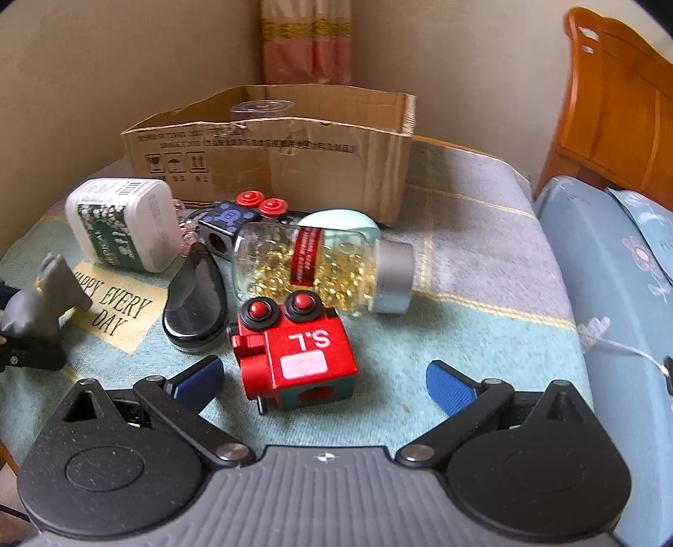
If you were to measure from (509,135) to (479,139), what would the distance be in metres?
0.116

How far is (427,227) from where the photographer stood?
9.67 inches

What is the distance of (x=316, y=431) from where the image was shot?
0.130m

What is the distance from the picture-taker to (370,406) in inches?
5.50

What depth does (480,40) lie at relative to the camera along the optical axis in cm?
67.2

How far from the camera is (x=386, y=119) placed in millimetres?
382

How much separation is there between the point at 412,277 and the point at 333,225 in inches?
2.90

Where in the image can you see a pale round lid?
(340, 221)

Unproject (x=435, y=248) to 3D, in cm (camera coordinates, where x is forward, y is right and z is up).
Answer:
(22.5, 8.3, 3.0)

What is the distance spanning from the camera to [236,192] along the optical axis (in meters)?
0.240

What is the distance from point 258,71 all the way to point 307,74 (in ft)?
0.535

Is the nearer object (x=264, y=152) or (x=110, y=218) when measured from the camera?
(x=110, y=218)

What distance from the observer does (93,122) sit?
0.339 metres

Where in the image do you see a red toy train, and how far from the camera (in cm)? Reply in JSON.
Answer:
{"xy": [294, 349], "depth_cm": 12.9}

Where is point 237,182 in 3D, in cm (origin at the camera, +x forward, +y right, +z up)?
(23.3, -7.0, 8.5)

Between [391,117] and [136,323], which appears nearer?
[136,323]

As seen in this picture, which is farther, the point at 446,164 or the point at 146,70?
the point at 146,70

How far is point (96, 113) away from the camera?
0.337 metres

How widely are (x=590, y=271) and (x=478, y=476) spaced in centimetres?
67.7
